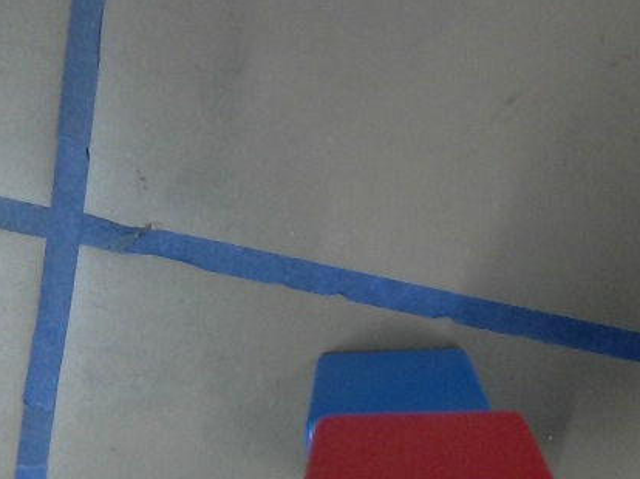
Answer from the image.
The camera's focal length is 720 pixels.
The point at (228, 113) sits 215 mm from the camera.
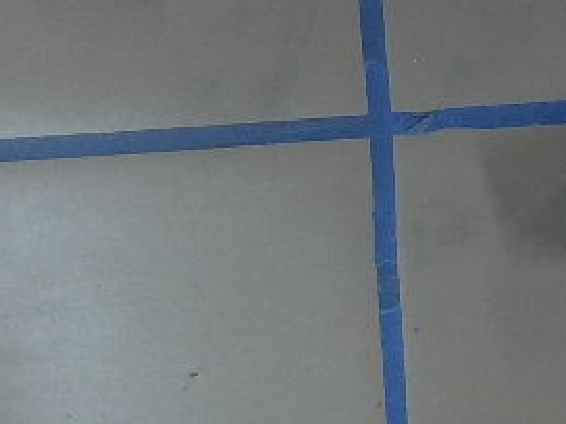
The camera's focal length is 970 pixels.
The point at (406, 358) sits 441 mm from the camera.
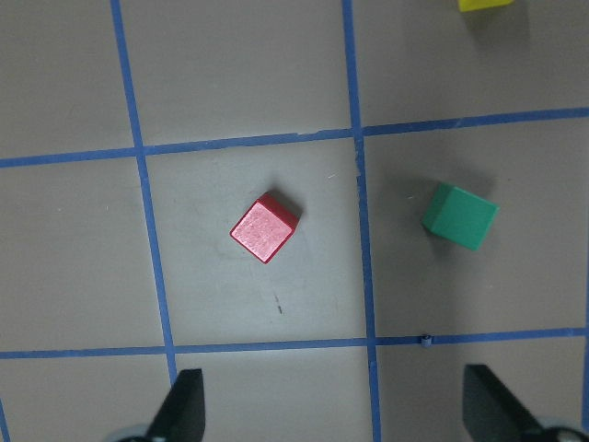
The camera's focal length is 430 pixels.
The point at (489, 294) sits 481 mm from the camera.
